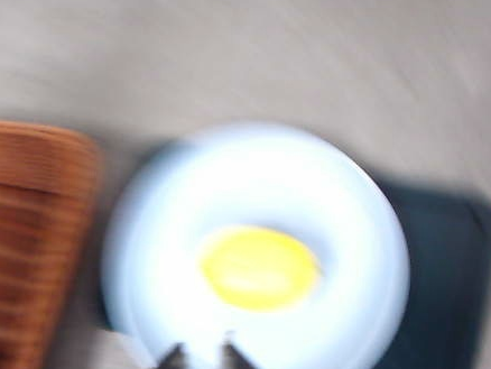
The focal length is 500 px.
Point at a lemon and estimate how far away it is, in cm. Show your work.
Pixel: (259, 267)
Edges: (201, 270), (320, 270)
Size in the image = 320 - 201 = 119 px
Real size: about 7.6 cm
Distance from the camera = focal length * real size / size in the image = 500 * 7.6 / 119 = 31.9 cm
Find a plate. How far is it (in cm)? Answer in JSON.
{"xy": [163, 213], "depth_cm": 38.4}
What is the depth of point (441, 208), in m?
0.349
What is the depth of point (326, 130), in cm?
39.4
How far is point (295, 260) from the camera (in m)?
0.314
